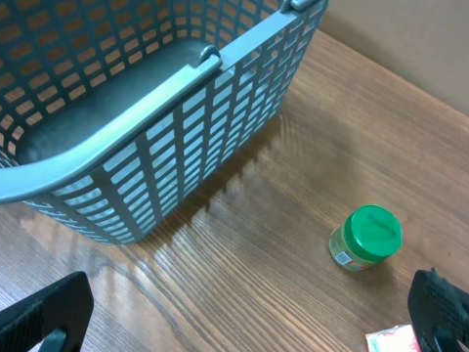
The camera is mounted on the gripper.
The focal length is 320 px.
[request] How far in front of the end effector tip, along its axis, is the jar in inches?
[reply] 9.2
[request] The jar, left of the hand or right of it?
[reply] right
